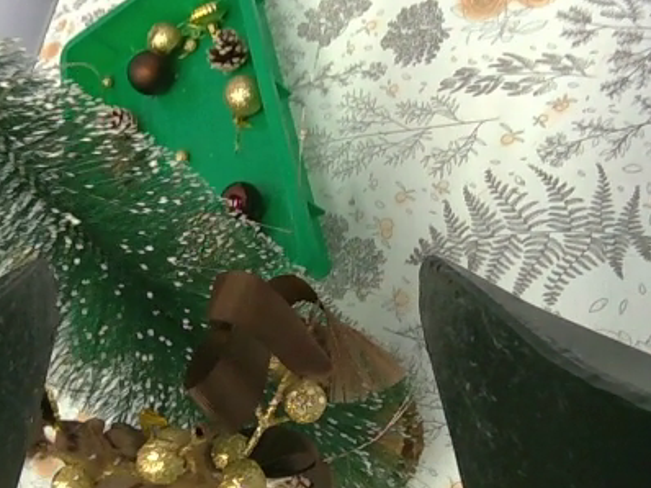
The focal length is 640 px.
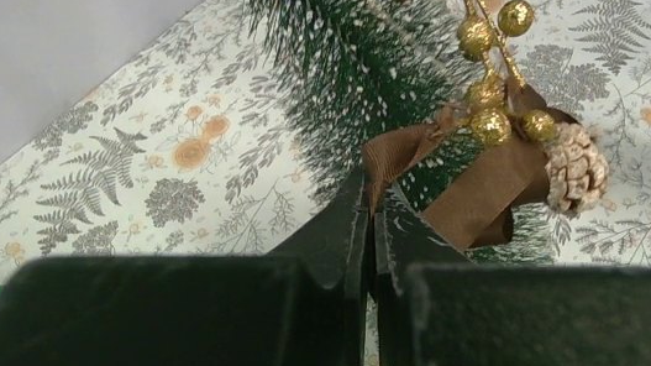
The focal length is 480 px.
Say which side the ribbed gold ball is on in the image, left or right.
right
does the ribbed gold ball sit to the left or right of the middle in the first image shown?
left
